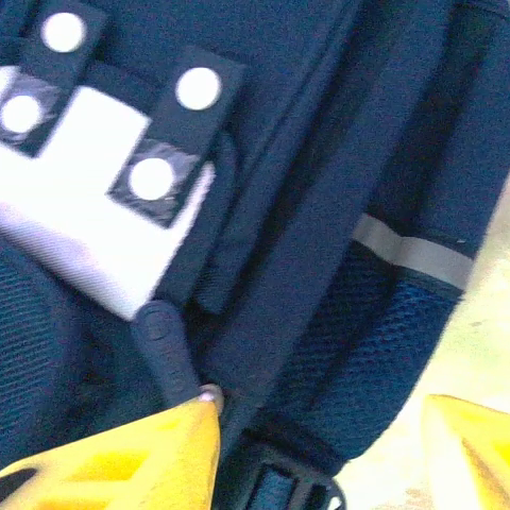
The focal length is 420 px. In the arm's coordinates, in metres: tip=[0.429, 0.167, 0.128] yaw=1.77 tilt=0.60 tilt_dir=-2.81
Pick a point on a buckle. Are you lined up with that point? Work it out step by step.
Buckle: pixel (259, 477)
Where the gripper would land if lowered straight down: (329, 388)
Offset right in the image: about -0.022 m
Offset up in the image: about -0.026 m
Image right, in the arm's axes = (cos(yaw), sin(yaw)) = (cos(1.77), sin(1.77)) = (-0.198, 0.980)
Image up, in the arm's axes = (-sin(yaw), cos(yaw)) = (-0.980, -0.198)
Move = offset right * image right + offset up * image up = -0.022 * (-0.198, 0.980) + (-0.026) * (-0.980, -0.198) = (0.030, -0.016) m
Target = tip + move = (0.429, 0.167) + (0.030, -0.016) = (0.459, 0.151) m
Length of the move = sqrt(0.030^2 + (-0.016)^2) = 0.034 m
Lined up (within 0.02 m)? 0.034 >= 0.02, so no
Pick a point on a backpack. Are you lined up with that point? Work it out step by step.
Backpack: pixel (238, 197)
Where the gripper would land if lowered straight down: (329, 388)
Offset right in the image: about -0.026 m
Offset up in the image: about 0.060 m
Image right, in the arm's axes = (cos(yaw), sin(yaw)) = (cos(1.77), sin(1.77)) = (-0.198, 0.980)
Image up, in the arm's axes = (-sin(yaw), cos(yaw)) = (-0.980, -0.198)
Move = offset right * image right + offset up * image up = -0.026 * (-0.198, 0.980) + 0.060 * (-0.980, -0.198) = (-0.054, -0.037) m
Target = tip + move = (0.429, 0.167) + (-0.054, -0.037) = (0.375, 0.130) m
Length of the move = sqrt((-0.054)^2 + (-0.037)^2) = 0.065 m
Lined up (within 0.02 m)? 0.065 >= 0.02, so no
